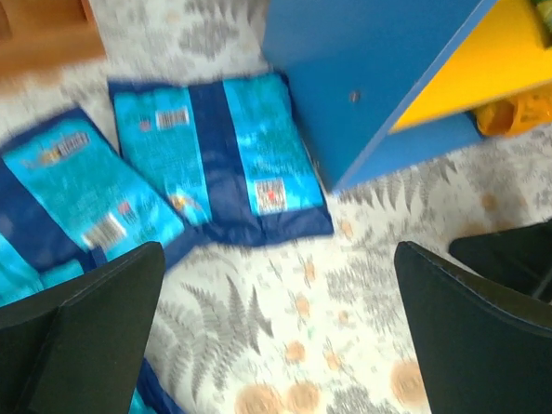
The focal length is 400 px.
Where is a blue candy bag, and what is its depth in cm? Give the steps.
Pixel: (86, 207)
Edges: (30, 262), (129, 167)
Size in the image = √((129 - 30)² + (262 - 167)²) = 137 px
Real size ≈ 10.9 cm
Depth = focal length × real size / size in the image = 400 × 10.9 / 137 = 31.8 cm
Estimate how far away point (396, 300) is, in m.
0.405
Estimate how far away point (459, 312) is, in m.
0.096
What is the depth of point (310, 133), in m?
0.421
